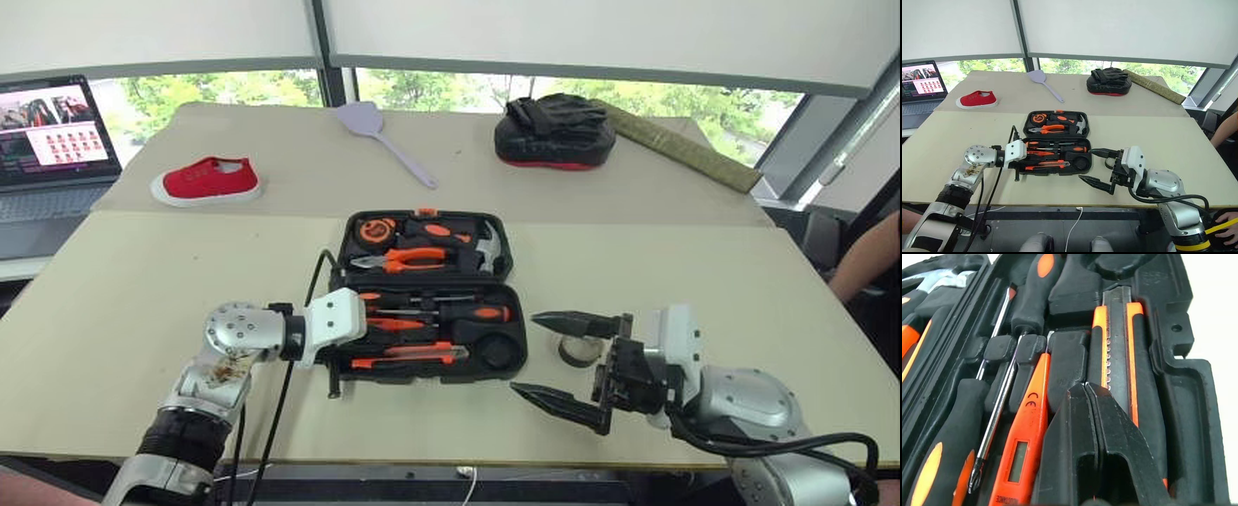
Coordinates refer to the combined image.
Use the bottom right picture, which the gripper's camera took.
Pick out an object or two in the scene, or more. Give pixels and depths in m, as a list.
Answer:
- utility knife (1114, 356): 0.118 m
- orange tester (1022, 445): 0.101 m

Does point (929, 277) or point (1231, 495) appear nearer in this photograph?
point (1231, 495)

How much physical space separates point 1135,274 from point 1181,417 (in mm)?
100

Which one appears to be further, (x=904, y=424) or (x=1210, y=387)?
(x=904, y=424)

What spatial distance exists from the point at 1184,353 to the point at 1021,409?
84 mm

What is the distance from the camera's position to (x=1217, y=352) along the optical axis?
11.8 cm

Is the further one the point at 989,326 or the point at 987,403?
the point at 989,326

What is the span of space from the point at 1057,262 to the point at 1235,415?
0.509ft

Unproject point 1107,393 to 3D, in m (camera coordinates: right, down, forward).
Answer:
(0.015, 0.005, 0.091)

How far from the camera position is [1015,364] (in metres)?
0.131

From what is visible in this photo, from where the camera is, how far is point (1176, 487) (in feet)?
0.262

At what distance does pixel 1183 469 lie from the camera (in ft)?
0.266

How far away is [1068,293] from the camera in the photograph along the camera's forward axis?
5.67 inches

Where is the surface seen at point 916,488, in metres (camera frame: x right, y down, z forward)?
(-0.071, 0.050, 0.100)

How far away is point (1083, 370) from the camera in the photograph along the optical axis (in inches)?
4.54

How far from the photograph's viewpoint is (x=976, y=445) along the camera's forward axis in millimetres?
115

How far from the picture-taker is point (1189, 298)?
114 mm

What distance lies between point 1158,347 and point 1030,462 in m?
0.081
